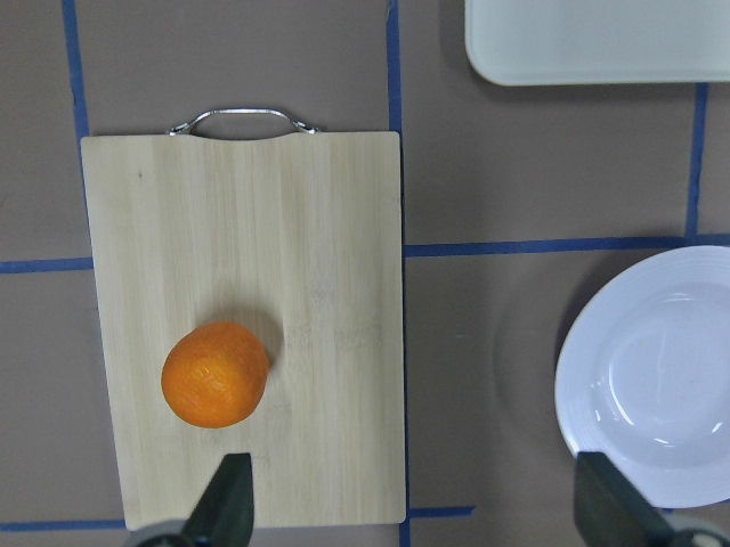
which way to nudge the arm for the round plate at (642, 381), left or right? Right
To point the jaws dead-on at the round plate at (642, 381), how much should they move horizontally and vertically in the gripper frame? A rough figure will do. 201 millimeters to the right, 51 millimeters down
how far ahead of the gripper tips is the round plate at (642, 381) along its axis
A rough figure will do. Approx. 245 millimeters
